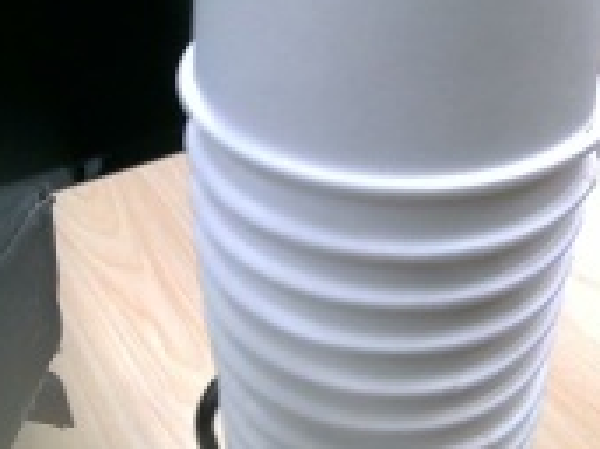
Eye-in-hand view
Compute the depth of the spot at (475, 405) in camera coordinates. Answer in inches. Depth: 6.6 inches.
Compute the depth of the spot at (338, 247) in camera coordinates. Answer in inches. Depth: 5.4 inches.
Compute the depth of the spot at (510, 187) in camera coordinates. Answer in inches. Depth: 5.2 inches.
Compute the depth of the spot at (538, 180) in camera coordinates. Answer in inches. Depth: 5.4 inches.
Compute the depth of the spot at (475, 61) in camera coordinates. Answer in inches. Depth: 4.8 inches.
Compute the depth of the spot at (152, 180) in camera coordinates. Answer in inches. Depth: 22.3 inches.
